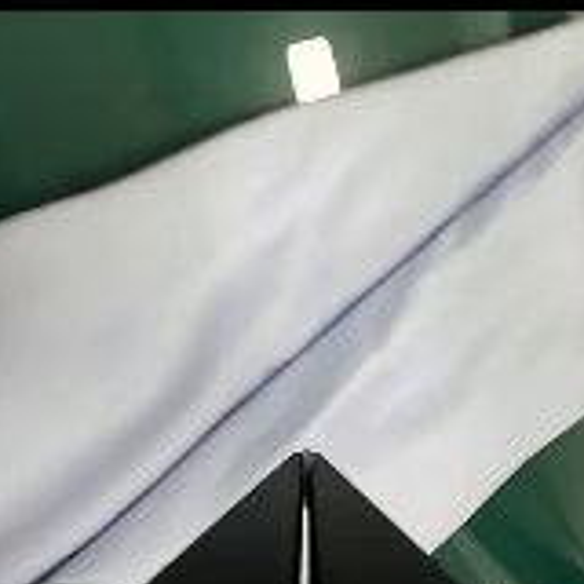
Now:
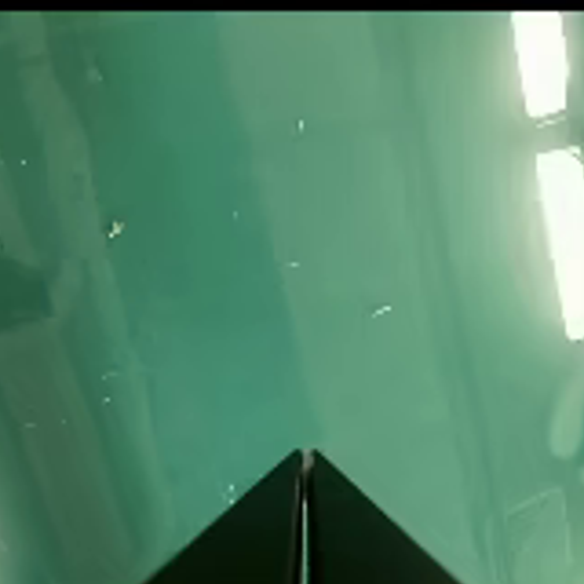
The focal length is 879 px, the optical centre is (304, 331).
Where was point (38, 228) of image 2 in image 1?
out of view
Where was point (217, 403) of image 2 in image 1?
out of view
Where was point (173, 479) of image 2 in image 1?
out of view
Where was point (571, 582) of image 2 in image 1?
out of view
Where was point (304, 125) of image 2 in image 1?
out of view
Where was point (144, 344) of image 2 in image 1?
out of view
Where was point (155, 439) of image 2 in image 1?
out of view
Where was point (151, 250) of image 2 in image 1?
out of view
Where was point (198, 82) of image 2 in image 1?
out of view
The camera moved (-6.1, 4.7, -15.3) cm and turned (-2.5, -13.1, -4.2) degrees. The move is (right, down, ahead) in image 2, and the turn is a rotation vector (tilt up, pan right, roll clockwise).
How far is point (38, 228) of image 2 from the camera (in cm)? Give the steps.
Same point in image 1: out of view, so can't triangulate
Depth by eye ≈ 37.1 cm
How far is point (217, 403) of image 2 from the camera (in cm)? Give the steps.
Same point in image 1: out of view, so can't triangulate
Depth by eye ≈ 41.0 cm
